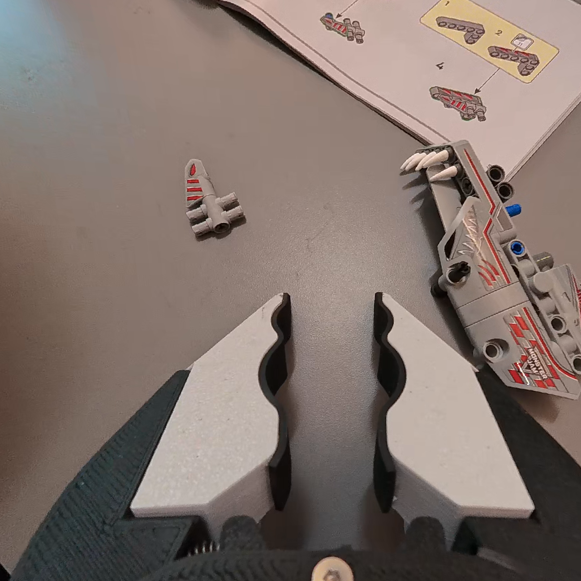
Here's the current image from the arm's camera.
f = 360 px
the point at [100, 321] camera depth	164 mm
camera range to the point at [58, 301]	170 mm
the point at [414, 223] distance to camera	165 mm
